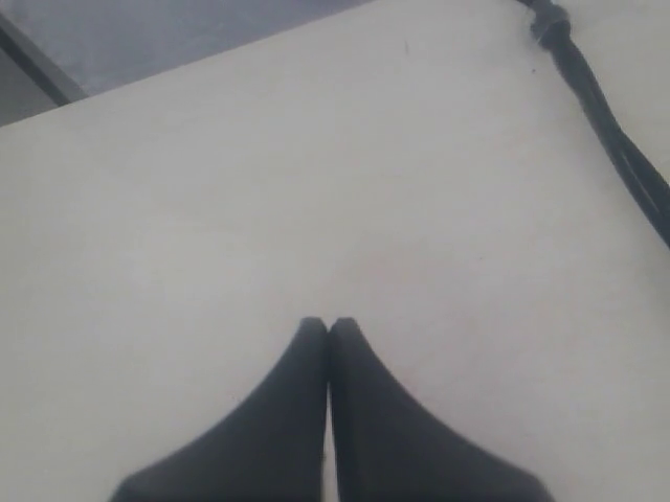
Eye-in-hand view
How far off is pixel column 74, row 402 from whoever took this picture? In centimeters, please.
38.3 centimeters
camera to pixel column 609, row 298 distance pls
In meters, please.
0.334 meters
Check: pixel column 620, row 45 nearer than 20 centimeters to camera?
nope
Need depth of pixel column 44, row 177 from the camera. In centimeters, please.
51.8 centimeters
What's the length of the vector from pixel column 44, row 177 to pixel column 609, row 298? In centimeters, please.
50.9 centimeters
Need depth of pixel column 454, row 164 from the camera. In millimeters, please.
415 millimeters
